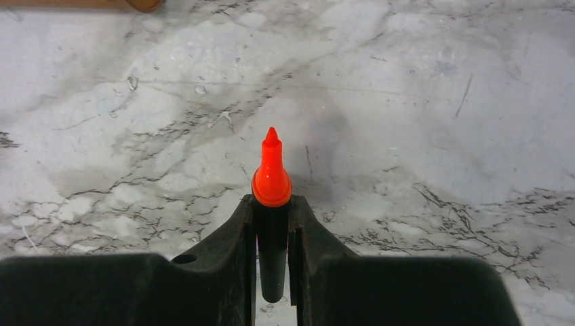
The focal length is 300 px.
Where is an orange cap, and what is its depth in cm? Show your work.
Pixel: (270, 181)
Endpoints: (261, 144), (276, 206)
Apparent size = sqrt((276 - 261)^2 + (206 - 144)^2) = 64 px
Physical size: about 2.8 cm
Distance from the camera = focal length * physical size / apparent size = 300 * 2.8 / 64 = 13.1 cm
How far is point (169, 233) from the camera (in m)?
0.198
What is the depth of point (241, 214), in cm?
11.4
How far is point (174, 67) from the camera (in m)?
0.160
